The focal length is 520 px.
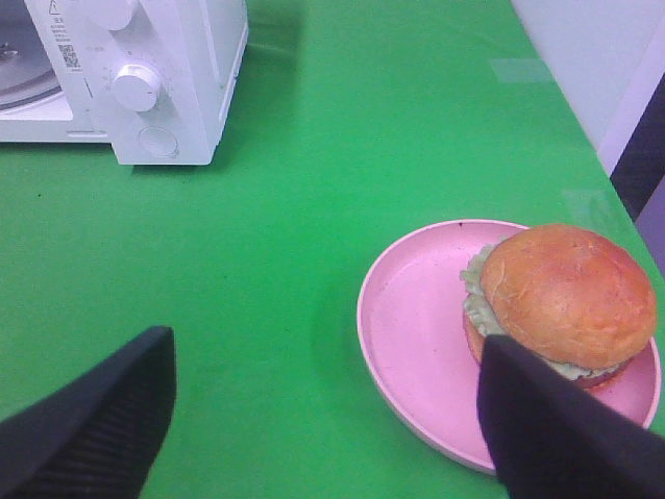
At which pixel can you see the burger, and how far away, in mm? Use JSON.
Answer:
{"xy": [562, 296], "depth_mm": 320}

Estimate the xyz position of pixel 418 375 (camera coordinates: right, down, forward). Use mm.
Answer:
(63, 92, 385)

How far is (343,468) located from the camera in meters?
0.346

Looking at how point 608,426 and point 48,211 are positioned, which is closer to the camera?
point 608,426

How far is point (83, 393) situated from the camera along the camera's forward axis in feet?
0.281

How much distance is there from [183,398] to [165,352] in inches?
11.39

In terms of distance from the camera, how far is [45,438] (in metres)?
0.072

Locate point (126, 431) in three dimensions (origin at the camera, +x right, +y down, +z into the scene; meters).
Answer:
(-0.036, 0.032, 0.092)

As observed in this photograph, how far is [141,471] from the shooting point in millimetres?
103

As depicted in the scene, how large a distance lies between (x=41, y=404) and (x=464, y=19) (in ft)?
2.668

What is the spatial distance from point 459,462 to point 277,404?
4.98 inches

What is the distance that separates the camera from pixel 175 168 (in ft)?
1.785

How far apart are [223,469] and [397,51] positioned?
22.49 inches

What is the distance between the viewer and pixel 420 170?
541mm

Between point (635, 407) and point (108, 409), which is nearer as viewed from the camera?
point (108, 409)

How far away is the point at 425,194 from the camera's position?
51.7 centimetres

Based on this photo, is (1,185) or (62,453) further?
(1,185)

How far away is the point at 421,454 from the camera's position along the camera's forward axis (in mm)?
351
